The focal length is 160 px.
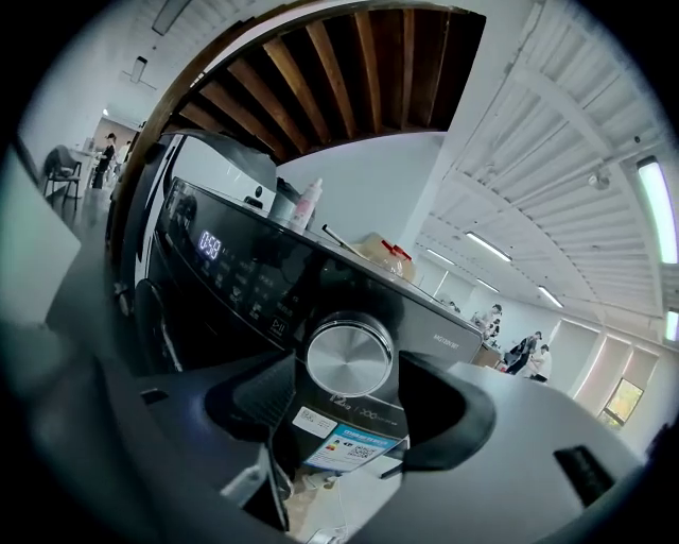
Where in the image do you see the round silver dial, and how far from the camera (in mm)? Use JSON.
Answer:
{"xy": [349, 356], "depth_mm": 102}

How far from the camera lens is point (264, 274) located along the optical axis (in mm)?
130

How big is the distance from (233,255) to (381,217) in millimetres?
1573

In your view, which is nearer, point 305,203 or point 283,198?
point 305,203

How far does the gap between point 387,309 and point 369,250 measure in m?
1.333

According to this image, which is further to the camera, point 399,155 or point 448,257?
point 448,257

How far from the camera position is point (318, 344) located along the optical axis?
10.5 centimetres

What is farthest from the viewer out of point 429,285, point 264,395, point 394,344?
point 429,285

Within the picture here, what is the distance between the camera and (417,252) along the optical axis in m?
5.730

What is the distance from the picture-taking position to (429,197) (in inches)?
69.12

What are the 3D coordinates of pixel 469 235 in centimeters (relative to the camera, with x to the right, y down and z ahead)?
(262.2, -77.0, 276.9)

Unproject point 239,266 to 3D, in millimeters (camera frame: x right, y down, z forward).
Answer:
(-97, -6, 135)

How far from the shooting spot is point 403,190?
1.464 metres

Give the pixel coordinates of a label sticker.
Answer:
(345,446)

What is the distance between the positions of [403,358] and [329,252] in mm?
93

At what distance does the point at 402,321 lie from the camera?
0.375 ft

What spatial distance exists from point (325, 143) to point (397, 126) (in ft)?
2.597

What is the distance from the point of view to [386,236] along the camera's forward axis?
5.079 ft

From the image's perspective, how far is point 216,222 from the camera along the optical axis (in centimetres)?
14.3
